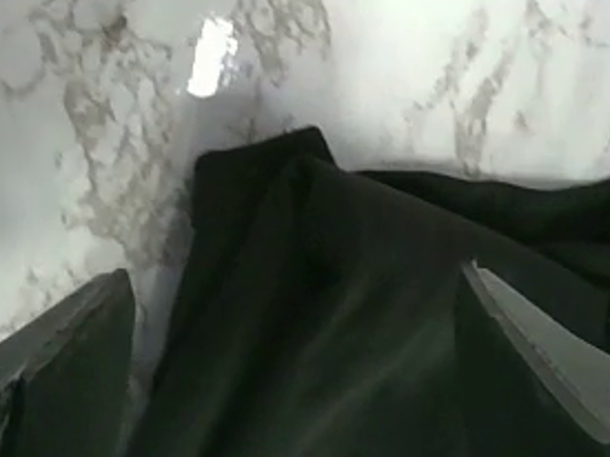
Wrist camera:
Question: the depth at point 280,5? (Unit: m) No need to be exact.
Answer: ~0.17 m.

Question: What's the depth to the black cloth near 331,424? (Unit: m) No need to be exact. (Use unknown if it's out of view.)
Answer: ~0.20 m.

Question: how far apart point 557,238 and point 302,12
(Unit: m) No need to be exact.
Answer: ~0.13 m.

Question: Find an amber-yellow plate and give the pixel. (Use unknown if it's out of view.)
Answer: unknown

